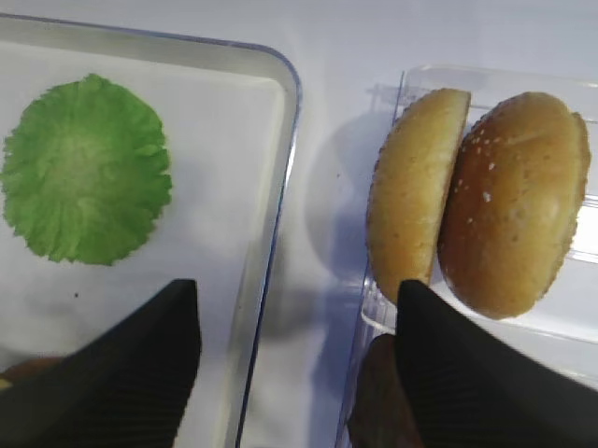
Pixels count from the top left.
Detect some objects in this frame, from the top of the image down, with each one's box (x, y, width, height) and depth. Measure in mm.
- white tray: [0, 15, 300, 432], 275 mm
- clear plastic container: [335, 65, 263, 383], 239 mm
- green lettuce leaf: [0, 74, 172, 191], 289 mm
- bread bun: [366, 89, 105, 213], 162 mm
- bread bun: [438, 92, 153, 226], 157 mm

